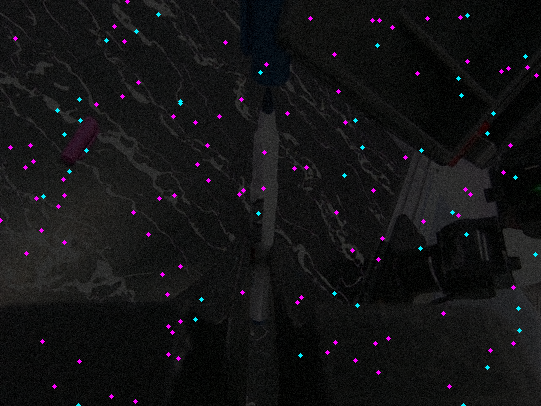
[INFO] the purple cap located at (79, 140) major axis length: 43 millimetres
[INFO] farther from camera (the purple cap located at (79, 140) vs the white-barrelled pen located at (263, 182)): the purple cap
